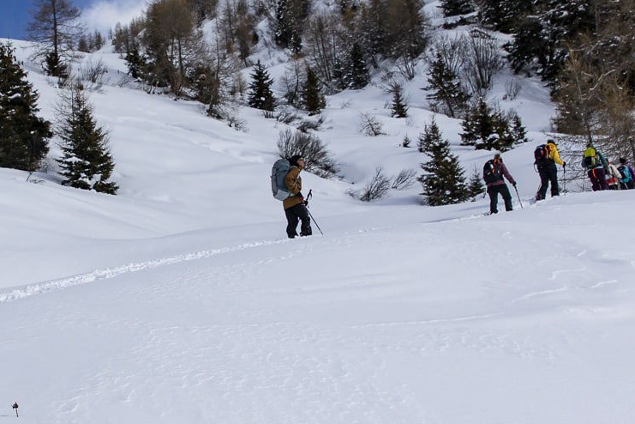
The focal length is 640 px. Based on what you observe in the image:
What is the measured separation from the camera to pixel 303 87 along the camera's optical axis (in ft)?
168

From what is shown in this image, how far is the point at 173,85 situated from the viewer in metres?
44.3

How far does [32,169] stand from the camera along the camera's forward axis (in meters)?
23.4

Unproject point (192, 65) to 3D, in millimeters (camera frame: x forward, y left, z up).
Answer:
(46382, 9175, 10718)

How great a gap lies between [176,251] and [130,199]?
42.9 feet

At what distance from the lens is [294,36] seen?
203 feet

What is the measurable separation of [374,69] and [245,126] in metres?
19.7

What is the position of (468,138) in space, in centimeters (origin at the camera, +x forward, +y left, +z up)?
(3553, -698, 369)

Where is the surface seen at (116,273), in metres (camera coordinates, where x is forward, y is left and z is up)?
(8.47, 2.75, -0.83)

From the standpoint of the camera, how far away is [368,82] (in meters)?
53.2

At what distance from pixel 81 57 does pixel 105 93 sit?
1049 centimetres

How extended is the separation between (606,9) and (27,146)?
36.4 meters

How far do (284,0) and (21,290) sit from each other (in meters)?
62.2

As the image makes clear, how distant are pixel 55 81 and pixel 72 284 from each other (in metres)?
32.0

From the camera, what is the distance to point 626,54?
1610 inches

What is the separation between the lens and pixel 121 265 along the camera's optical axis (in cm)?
933

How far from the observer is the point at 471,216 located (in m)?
12.0

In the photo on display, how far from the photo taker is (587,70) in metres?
31.0
